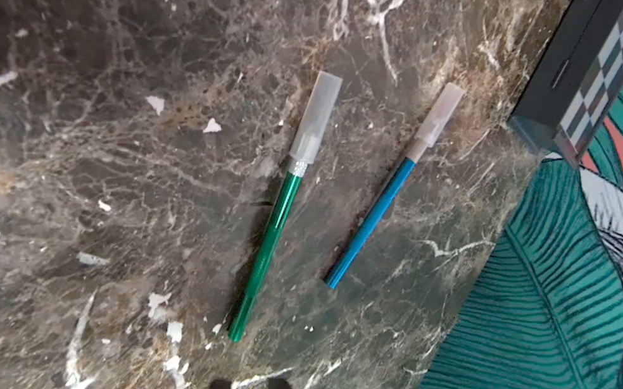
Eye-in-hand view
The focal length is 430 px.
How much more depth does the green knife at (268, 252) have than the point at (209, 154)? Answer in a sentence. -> My estimate is 4.7 cm.
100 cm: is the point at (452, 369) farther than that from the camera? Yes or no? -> No.
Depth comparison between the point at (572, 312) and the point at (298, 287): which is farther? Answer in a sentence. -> The point at (572, 312) is the farther one.
